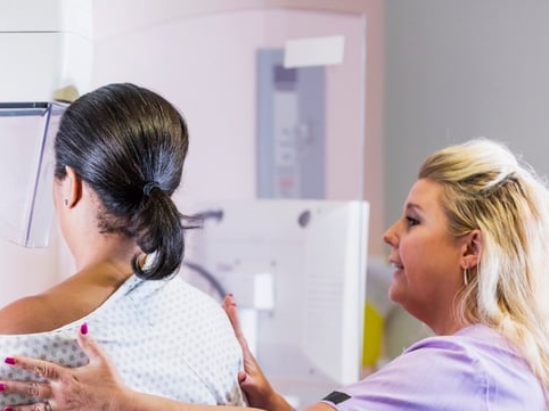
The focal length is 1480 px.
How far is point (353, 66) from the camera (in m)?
3.009
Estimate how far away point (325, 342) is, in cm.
294.0
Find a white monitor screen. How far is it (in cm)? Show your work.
Location: (289, 284)
Endpoints: (239, 202), (349, 381)
Size in pixels = √((349 − 239)² + (381 − 202)²) = 210 px
Actual size ≈ 42.1 cm
Depth = focal length × actual size / size in pixels = 1480 × 42.1 / 210 = 296.7 cm
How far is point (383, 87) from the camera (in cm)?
346.8
